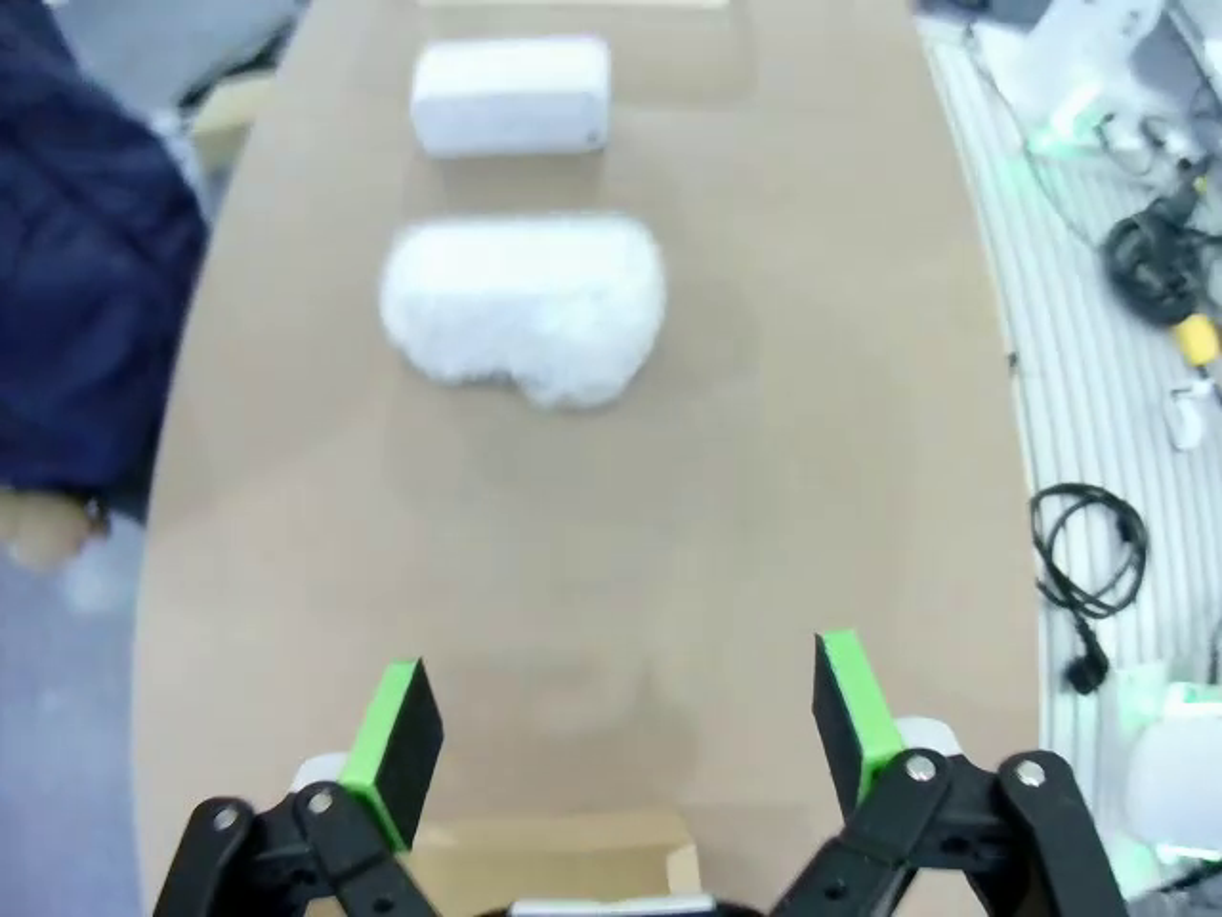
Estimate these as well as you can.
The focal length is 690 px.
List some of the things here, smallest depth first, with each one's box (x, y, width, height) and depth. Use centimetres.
- white fluffy cloth: [380, 214, 284, 193], 35.4 cm
- white plastic device: [411, 36, 200, 123], 41.0 cm
- coiled black cable: [1029, 483, 120, 210], 49.2 cm
- white plastic device: [1163, 378, 53, 73], 55.8 cm

